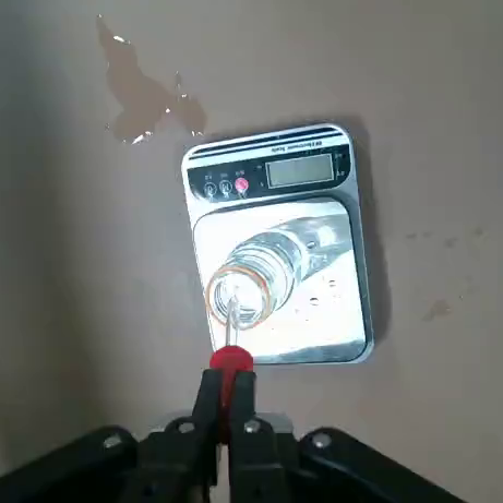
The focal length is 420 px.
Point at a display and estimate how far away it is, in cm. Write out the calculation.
Pixel: (299, 172)
Opposite edges: (269, 175), (332, 166)
Span in the image = sqrt((332 - 269)^2 + (175 - 166)^2) = 64 px
Actual span: about 5.2 cm
Depth = focal length * actual span / span in the image = 420 * 5.2 / 64 = 34.1 cm
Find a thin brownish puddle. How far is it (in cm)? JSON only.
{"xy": [145, 94], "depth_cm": 38.9}
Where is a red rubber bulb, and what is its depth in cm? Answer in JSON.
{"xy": [232, 359], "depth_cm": 16.1}
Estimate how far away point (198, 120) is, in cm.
38.1
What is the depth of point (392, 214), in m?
0.354
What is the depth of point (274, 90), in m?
0.358
